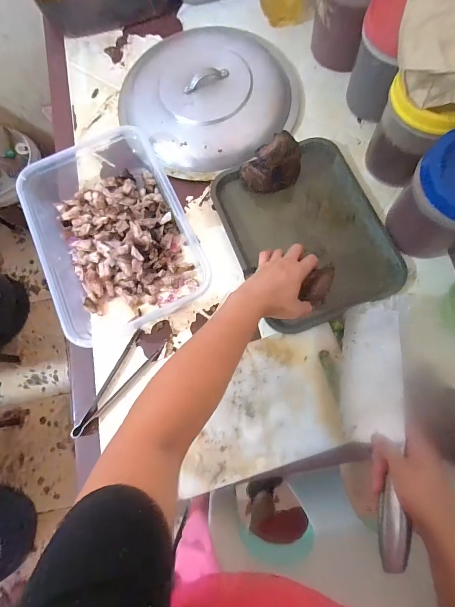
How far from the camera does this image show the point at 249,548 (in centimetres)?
49.5

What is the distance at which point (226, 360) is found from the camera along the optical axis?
36.7 cm

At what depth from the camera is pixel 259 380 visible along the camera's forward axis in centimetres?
52.9

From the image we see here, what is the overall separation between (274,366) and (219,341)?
20.8 centimetres

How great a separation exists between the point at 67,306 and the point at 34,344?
92.1 centimetres

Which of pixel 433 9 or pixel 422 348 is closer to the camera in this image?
pixel 433 9

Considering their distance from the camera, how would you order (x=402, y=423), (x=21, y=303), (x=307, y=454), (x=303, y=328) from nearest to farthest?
1. (x=402, y=423)
2. (x=307, y=454)
3. (x=303, y=328)
4. (x=21, y=303)

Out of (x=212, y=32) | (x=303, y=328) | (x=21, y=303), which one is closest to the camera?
(x=303, y=328)

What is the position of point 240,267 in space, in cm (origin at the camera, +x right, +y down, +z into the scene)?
(2.4, -6.5, 56.5)

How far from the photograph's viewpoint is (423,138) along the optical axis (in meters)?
0.470

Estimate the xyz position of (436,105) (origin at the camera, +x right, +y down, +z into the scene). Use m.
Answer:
(0.290, -0.274, 0.439)

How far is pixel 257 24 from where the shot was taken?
2.261ft

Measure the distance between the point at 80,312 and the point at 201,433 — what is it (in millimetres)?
291

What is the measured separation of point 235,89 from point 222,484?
0.714 metres

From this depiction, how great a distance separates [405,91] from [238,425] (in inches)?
21.56

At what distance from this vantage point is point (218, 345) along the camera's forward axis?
13.98 inches

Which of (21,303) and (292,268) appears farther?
(21,303)

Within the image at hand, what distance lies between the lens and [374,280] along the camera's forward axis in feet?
1.789

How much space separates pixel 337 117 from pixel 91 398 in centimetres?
70.9

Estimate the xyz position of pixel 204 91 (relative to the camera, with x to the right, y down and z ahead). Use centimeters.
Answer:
(-4.5, -41.9, 62.7)

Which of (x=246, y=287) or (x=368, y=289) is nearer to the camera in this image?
(x=246, y=287)

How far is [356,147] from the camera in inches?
24.27

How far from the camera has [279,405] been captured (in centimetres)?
51.4
